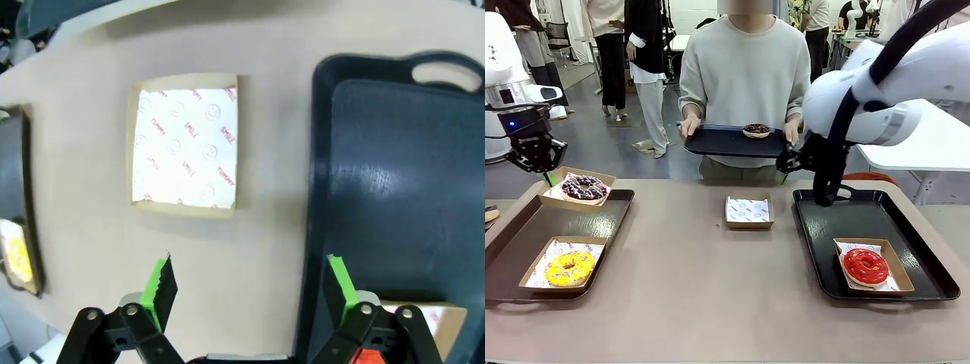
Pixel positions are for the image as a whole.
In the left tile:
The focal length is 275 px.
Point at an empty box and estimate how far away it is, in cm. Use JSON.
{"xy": [185, 145], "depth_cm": 29.7}
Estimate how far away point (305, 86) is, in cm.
25.7
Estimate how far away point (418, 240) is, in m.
0.241
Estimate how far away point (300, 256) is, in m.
0.282
